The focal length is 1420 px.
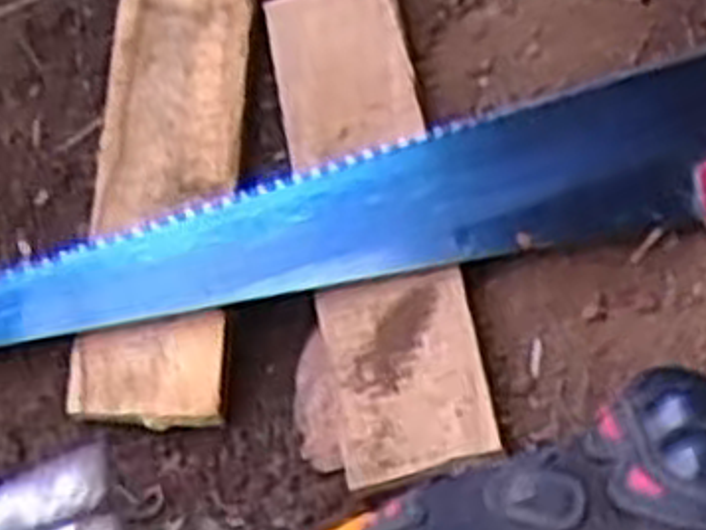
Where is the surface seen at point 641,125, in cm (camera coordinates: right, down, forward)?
(12.3, -5.9, 59.5)

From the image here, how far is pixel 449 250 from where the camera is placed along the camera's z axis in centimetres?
58.0

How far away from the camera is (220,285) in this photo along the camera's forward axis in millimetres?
595

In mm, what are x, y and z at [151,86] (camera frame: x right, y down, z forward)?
(-92, -83, 656)

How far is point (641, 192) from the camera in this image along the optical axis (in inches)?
22.72

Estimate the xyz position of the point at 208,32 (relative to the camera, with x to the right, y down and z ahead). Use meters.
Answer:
(-0.067, -0.109, 0.663)

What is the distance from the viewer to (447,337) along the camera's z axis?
22.36 inches

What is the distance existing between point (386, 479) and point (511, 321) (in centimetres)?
8.3

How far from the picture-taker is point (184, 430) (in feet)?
1.967

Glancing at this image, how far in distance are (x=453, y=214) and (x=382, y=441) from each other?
0.098 meters

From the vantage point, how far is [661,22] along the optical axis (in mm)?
636

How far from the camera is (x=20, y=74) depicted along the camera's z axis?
2.325 ft

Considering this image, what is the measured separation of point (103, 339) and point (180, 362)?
0.034m

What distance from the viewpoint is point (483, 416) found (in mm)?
554

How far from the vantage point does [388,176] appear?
1.992 feet
